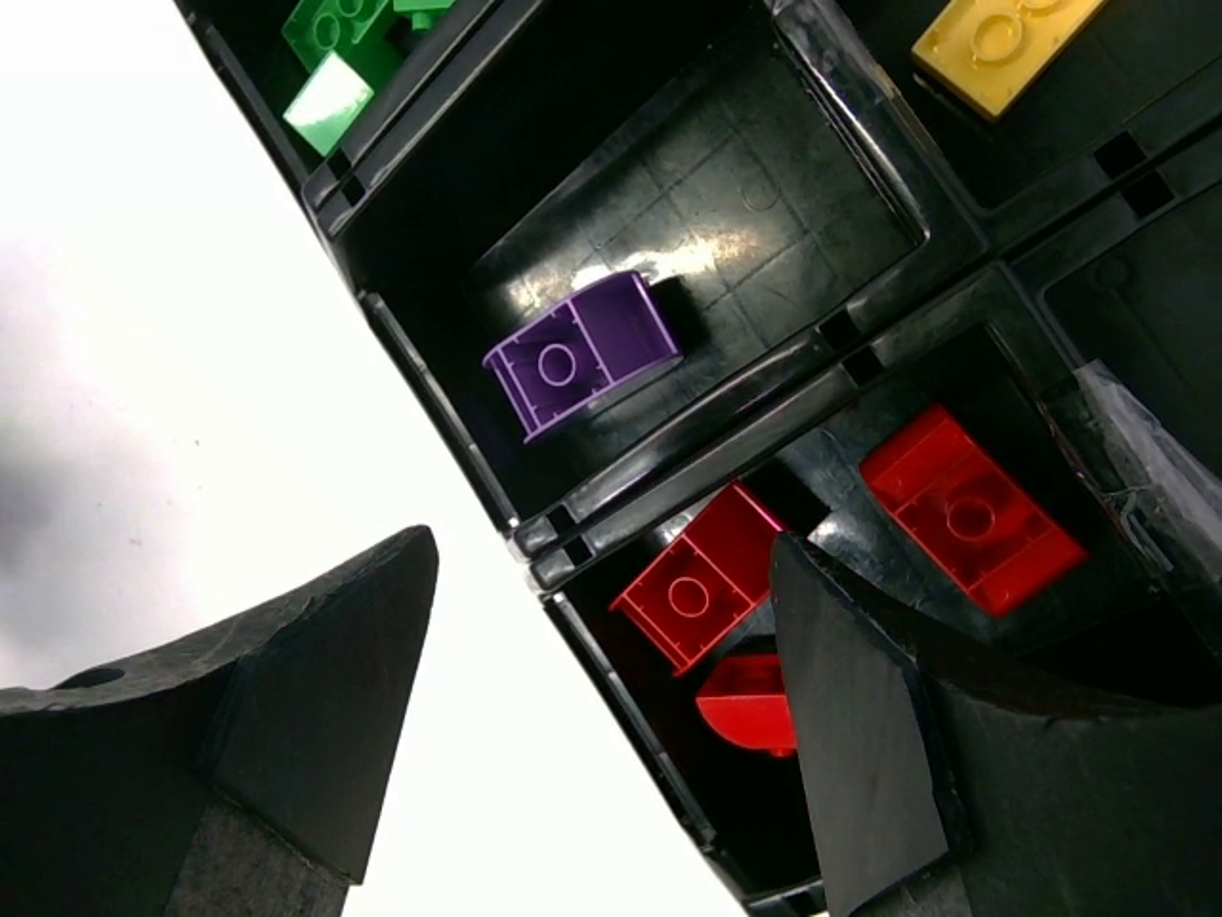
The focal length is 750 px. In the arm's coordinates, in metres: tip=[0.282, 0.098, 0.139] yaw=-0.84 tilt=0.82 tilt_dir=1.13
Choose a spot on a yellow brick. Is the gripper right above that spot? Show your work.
Yellow brick: at (1003, 39)
Going straight down, the gripper lands at: (675, 506)
Error right in the picture ≈ 0.072 m
Error up in the picture ≈ 0.126 m
Picture right, in the arm's axes = (cos(yaw), sin(yaw)) = (cos(-0.84), sin(-0.84)) = (0.667, -0.745)
Picture up, in the arm's axes = (-sin(yaw), cos(yaw)) = (0.745, 0.667)
Move = error right × picture right + error up × picture up = 0.072 × (0.667, -0.745) + 0.126 × (0.745, 0.667) = (0.142, 0.030) m
New position = tip + move = (0.282, 0.098) + (0.142, 0.030) = (0.424, 0.128) m
Length of the move = √(0.142² + 0.030²) = 0.145 m
Lined up (within 0.02 m)? 0.145 ≥ 0.02, so no
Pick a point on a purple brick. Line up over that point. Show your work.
Purple brick: at (583, 354)
Going straight down, the gripper lands at: (675, 506)
Error right in the picture ≈ -0.046 m
Error up in the picture ≈ 0.037 m
Picture right, in the arm's axes = (cos(yaw), sin(yaw)) = (cos(-0.84), sin(-0.84)) = (0.667, -0.745)
Picture up, in the arm's axes = (-sin(yaw), cos(yaw)) = (0.745, 0.667)
Move = error right × picture right + error up × picture up = -0.046 × (0.667, -0.745) + 0.037 × (0.745, 0.667) = (-0.003, 0.059) m
New position = tip + move = (0.282, 0.098) + (-0.003, 0.059) = (0.279, 0.157) m
Length of the move = √((-0.003)² + 0.059²) = 0.059 m
Already lined up (within 0.02 m)? 0.059 ≥ 0.02, so no
